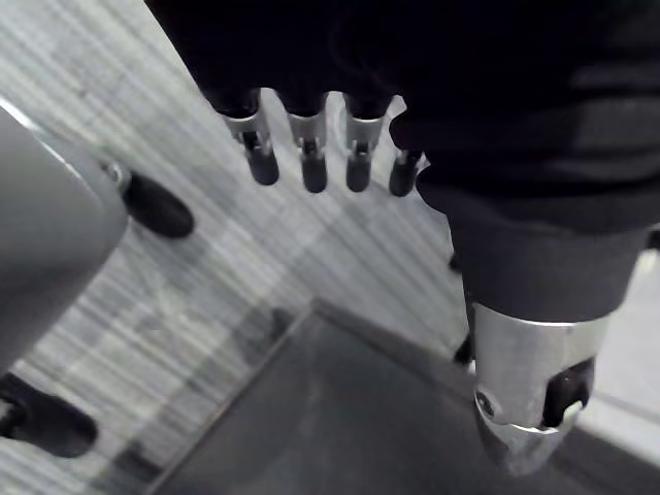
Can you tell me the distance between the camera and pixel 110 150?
1.679ft

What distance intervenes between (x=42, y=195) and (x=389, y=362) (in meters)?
0.227

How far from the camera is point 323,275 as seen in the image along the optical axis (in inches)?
26.40

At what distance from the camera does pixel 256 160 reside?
6.35 inches

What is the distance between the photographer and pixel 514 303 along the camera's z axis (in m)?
0.069

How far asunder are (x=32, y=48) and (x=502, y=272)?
0.714 meters

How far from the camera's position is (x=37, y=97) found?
470mm

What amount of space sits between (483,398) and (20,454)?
0.712 metres

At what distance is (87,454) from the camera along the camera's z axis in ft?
1.690

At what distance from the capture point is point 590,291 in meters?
0.064

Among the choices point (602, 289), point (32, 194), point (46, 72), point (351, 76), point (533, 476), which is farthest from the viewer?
point (46, 72)

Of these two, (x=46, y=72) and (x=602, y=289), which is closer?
(x=602, y=289)

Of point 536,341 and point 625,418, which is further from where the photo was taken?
point 625,418

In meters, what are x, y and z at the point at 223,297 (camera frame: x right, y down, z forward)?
(-0.220, 0.074, 0.592)

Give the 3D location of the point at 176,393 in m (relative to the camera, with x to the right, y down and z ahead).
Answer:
(-0.294, 0.243, 0.567)

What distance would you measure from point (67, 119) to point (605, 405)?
97.8 centimetres

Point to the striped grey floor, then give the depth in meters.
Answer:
(196, 262), 0.571 meters

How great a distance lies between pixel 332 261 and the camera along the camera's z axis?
0.678 meters
